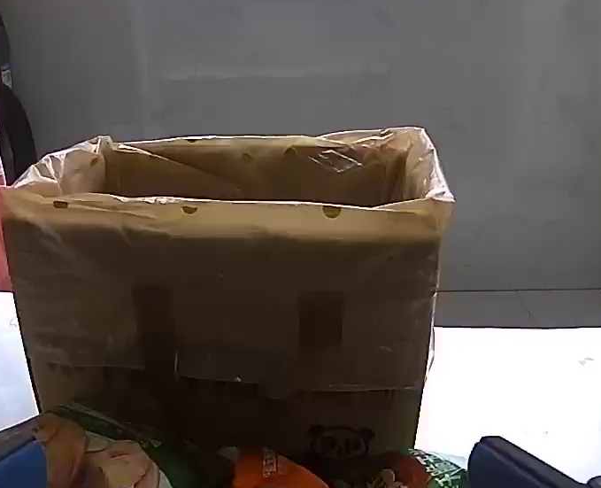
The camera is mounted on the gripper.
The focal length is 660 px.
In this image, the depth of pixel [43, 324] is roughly 17.7 inches.
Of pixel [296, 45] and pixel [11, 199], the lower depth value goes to pixel [11, 199].
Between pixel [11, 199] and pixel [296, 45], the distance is 51.1 inches.
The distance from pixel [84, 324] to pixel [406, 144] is 12.0 inches.
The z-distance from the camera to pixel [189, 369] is 17.5 inches.
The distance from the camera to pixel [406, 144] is 22.2 inches.
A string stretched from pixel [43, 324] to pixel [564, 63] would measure 62.4 inches.
